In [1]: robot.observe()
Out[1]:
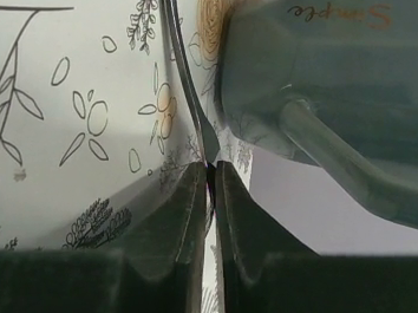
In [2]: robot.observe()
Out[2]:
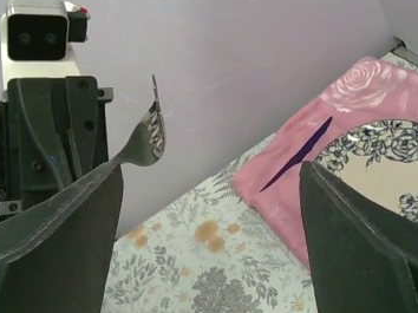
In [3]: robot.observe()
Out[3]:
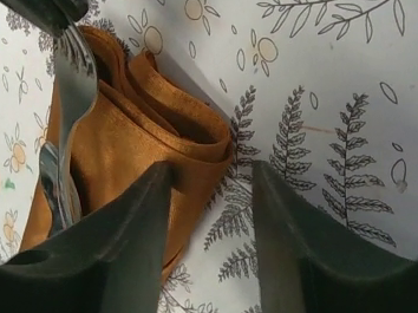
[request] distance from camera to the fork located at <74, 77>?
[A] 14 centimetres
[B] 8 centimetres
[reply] [A] 14 centimetres
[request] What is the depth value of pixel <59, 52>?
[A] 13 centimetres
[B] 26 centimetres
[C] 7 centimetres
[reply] [A] 13 centimetres
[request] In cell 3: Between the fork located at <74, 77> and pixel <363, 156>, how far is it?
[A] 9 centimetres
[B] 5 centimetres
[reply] [A] 9 centimetres
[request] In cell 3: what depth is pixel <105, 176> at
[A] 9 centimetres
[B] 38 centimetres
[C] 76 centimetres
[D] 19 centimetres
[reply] [D] 19 centimetres
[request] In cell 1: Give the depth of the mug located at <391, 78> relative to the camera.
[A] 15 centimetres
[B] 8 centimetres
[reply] [A] 15 centimetres
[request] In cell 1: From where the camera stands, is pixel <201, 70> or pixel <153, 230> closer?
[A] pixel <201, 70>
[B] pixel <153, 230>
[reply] [B] pixel <153, 230>
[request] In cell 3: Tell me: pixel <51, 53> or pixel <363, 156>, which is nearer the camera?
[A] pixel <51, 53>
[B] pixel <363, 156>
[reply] [B] pixel <363, 156>
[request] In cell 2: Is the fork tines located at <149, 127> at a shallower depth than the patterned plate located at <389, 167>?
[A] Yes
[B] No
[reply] [A] Yes
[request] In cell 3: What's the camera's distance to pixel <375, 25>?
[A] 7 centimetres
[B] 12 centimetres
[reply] [B] 12 centimetres
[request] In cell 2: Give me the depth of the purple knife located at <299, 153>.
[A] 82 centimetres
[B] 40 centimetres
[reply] [A] 82 centimetres
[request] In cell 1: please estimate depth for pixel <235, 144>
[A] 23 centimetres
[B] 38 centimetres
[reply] [A] 23 centimetres
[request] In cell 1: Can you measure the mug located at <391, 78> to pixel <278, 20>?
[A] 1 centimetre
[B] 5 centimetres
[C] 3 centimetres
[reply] [B] 5 centimetres
